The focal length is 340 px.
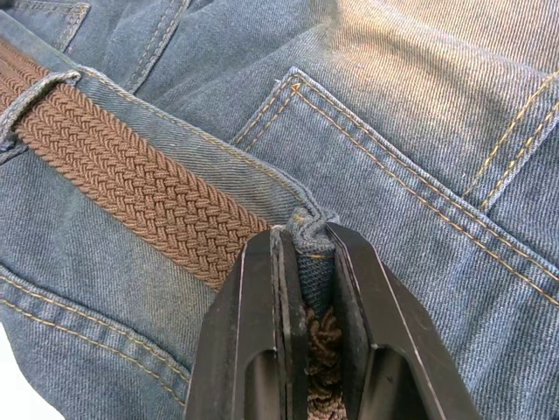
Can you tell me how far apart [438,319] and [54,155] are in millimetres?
139

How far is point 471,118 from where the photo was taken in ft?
0.368

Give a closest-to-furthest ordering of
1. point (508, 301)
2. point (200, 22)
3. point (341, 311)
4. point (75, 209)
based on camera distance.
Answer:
point (341, 311)
point (508, 301)
point (75, 209)
point (200, 22)

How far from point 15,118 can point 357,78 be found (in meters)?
0.132

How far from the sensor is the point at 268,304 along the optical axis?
6.2cm

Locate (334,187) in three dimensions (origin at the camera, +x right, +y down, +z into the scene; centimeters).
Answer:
(1.9, -0.6, 11.8)

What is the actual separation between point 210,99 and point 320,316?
0.344 feet

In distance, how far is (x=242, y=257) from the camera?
0.073 meters

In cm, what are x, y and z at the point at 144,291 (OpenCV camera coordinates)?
(-4.2, 2.7, 10.4)

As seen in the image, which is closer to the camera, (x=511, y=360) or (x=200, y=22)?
(x=511, y=360)

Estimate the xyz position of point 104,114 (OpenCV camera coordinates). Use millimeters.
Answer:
(-65, -34, 125)

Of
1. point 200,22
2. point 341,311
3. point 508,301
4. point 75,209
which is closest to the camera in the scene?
point 341,311

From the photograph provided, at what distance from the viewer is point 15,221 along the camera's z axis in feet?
0.395

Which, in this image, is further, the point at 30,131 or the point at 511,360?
the point at 30,131

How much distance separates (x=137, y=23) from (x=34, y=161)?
0.293 ft

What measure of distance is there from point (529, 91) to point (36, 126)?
175mm

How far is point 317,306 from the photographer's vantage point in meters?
0.077

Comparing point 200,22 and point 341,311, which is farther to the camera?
point 200,22

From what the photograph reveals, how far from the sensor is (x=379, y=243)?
0.107m

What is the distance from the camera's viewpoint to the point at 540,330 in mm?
87

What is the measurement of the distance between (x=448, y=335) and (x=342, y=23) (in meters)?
0.122

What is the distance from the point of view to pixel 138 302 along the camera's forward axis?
0.103 metres

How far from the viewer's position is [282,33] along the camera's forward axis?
0.477 ft
